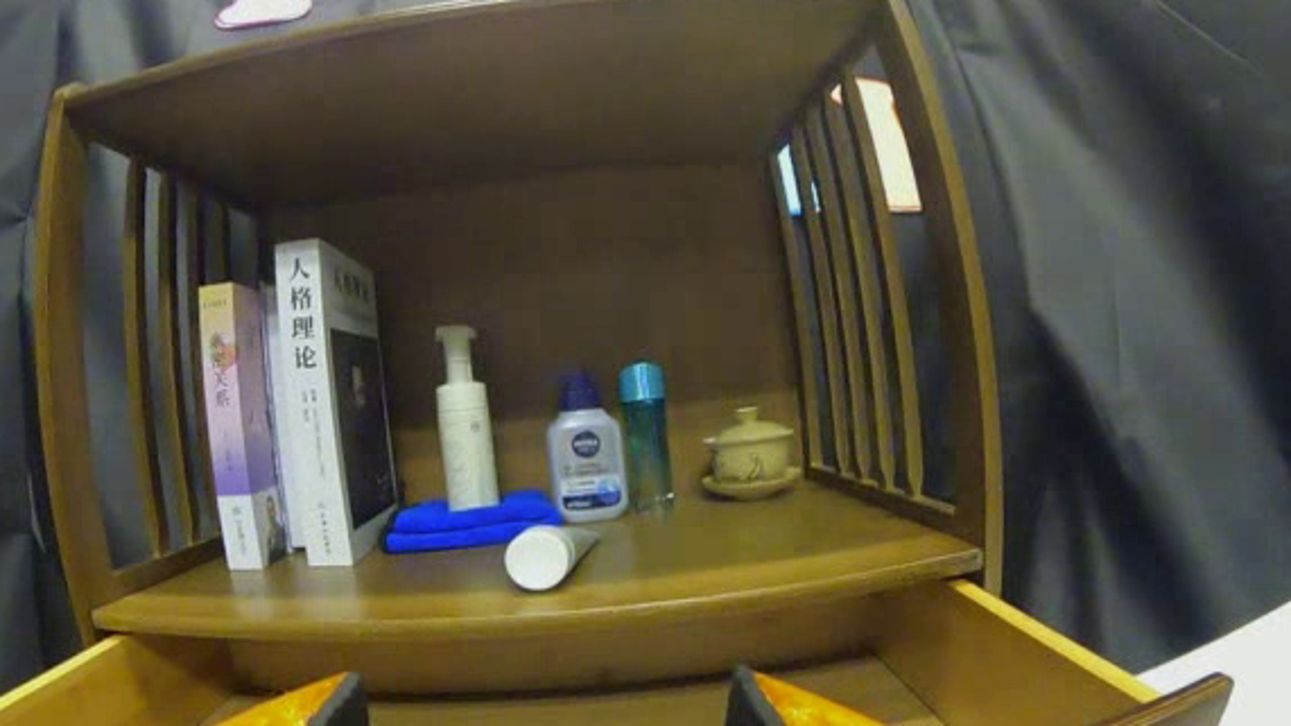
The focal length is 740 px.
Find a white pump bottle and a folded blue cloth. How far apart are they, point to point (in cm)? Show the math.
White pump bottle: pixel (464, 421), depth ≈ 60.1 cm
Folded blue cloth: pixel (469, 523), depth ≈ 54.6 cm
Offset across the image ≈ 8.6 cm
Depth offset = 60.1 - 54.6 = 5.5 cm
Straight-line distance = sqrt(offset across the image^2 + depth offset^2) = sqrt(8.6^2 + 5.5^2) = 10.2 cm
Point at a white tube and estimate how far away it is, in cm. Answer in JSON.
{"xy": [550, 555], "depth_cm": 39.9}
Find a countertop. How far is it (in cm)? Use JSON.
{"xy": [722, 573], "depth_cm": 40.2}
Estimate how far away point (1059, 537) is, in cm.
94.8
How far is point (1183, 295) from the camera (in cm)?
73.5
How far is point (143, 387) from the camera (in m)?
0.476
